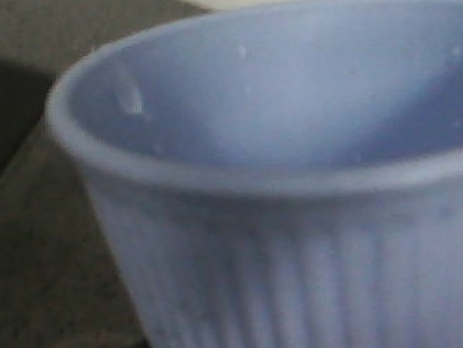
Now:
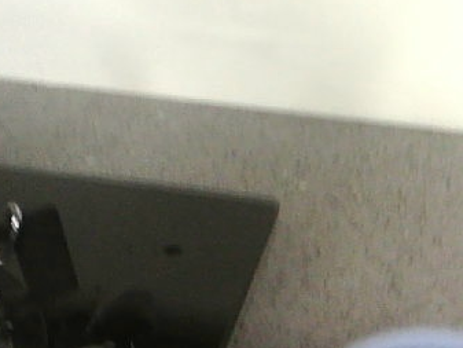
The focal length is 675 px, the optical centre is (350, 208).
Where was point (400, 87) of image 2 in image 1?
out of view
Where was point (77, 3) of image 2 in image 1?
out of view
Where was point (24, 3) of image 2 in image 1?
out of view
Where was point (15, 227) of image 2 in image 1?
out of view
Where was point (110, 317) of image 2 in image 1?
out of view
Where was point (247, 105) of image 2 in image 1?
out of view
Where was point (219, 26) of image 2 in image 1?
out of view
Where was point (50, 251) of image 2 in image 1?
out of view
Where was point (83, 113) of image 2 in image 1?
out of view
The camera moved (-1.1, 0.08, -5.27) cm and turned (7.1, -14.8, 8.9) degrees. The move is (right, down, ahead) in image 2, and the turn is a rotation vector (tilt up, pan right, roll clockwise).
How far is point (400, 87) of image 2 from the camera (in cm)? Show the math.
Same point in image 1: out of view, so can't triangulate
Estimated depth: about 44.3 cm
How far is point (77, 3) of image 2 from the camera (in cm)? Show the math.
Same point in image 1: out of view, so can't triangulate
Estimated depth: about 43.1 cm
